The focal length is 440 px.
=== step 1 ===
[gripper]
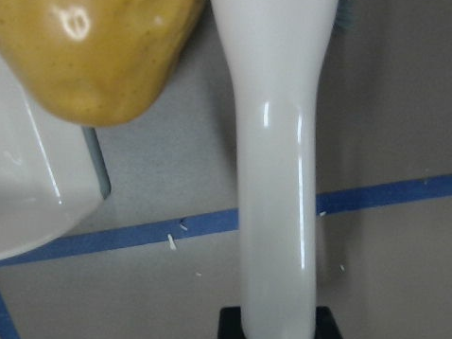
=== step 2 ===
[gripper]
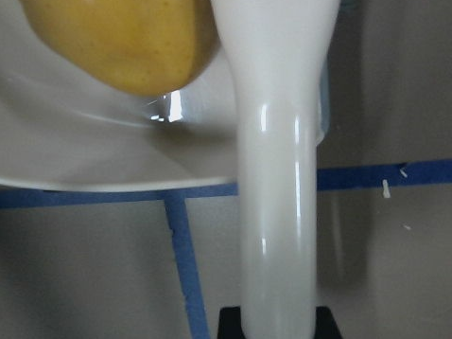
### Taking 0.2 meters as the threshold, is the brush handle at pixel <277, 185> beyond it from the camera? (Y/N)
N

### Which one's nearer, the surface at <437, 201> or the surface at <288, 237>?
surface at <288, 237>

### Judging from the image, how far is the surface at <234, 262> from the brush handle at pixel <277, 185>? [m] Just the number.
0.084

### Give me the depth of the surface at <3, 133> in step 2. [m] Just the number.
0.169

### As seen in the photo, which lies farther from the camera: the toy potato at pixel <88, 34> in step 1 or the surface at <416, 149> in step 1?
surface at <416, 149> in step 1

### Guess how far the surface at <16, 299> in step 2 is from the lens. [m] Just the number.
0.235

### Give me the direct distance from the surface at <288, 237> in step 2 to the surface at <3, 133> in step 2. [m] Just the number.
0.115

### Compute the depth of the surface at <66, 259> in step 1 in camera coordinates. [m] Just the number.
0.200

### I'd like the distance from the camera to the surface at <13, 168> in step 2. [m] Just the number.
0.154

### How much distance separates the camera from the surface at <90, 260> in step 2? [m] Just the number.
0.217

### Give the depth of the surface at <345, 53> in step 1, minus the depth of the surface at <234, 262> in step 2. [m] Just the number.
-0.038

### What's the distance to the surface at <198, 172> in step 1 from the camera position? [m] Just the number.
0.182

